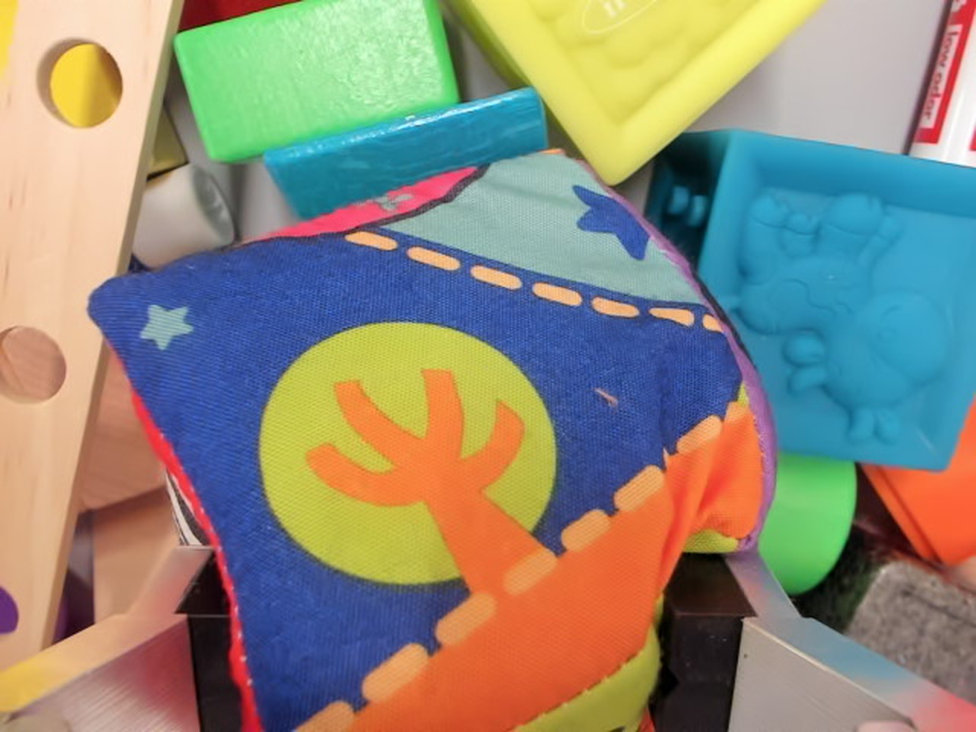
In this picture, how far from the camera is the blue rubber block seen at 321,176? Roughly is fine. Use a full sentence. The camera sees the blue rubber block seen at 321,176 at a depth of 0.12 meters.
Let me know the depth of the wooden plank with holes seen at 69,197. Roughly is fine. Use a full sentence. In camera coordinates, the wooden plank with holes seen at 69,197 has a depth of 0.13 meters.
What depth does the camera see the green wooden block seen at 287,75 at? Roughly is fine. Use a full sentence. In camera coordinates, the green wooden block seen at 287,75 has a depth of 0.13 meters.
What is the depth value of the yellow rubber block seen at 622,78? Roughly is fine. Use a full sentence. The camera is separated from the yellow rubber block seen at 622,78 by 0.13 meters.
